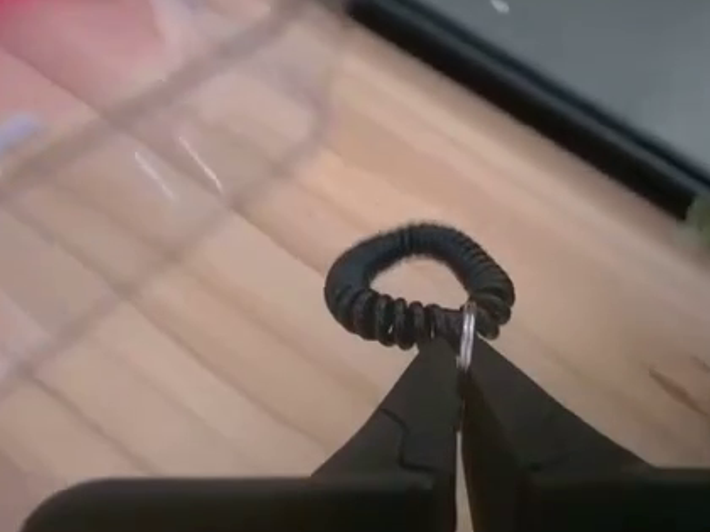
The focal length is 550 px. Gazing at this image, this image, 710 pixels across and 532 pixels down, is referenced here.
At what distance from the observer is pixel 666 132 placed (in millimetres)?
260

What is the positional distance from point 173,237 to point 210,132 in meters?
0.056

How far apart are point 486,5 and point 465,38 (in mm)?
38

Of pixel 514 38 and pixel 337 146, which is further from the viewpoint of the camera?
pixel 514 38

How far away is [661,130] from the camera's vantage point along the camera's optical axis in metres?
0.259

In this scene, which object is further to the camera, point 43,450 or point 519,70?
point 519,70

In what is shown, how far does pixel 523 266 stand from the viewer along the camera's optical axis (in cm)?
23.8

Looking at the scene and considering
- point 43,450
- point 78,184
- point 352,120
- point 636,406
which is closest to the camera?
point 43,450

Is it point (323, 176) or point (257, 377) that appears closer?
point (257, 377)

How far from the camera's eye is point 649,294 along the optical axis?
236mm

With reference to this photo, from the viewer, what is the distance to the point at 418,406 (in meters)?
0.075

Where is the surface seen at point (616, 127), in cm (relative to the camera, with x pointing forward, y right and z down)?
(26.1, 12.9, -6.9)

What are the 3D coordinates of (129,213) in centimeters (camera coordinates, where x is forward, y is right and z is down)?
(23.5, -9.2, -2.2)

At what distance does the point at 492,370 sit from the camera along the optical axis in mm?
87

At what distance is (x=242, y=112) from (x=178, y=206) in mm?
58

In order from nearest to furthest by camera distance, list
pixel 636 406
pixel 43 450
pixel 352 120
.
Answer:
pixel 43 450
pixel 636 406
pixel 352 120

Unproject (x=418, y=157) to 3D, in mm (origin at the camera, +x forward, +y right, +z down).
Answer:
(260, 31, -51)

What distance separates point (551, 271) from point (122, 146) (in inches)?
7.78

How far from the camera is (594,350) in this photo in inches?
8.74

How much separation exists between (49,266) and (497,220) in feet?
0.610

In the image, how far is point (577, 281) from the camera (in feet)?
0.776

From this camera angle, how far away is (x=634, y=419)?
0.210 m

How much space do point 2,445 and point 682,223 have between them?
0.295 metres
